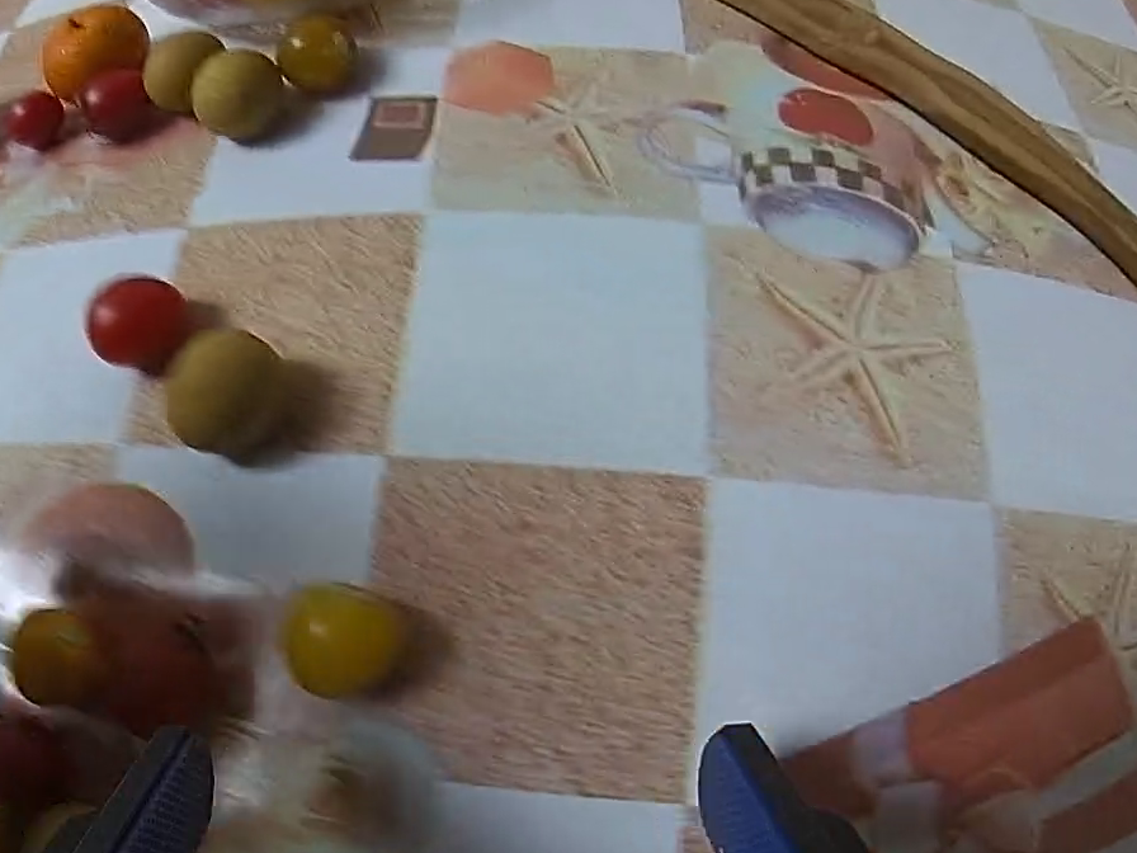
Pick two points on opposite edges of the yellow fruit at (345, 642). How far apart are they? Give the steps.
Real span ≈ 2.1 cm
Edge pixels: (345, 584), (345, 698)
Span in pixels = 698 - 584 = 114 px
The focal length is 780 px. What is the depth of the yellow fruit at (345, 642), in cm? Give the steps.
Depth = focal length · real span / span in pixels = 780 · 2.1 / 114 = 14.4 cm
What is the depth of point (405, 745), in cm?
14.7
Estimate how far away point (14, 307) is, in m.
0.194
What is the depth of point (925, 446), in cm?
14.6
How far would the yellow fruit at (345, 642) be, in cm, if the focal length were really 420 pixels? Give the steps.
Depth = focal length · real span / span in pixels = 420 · 2.1 / 114 = 7.7 cm
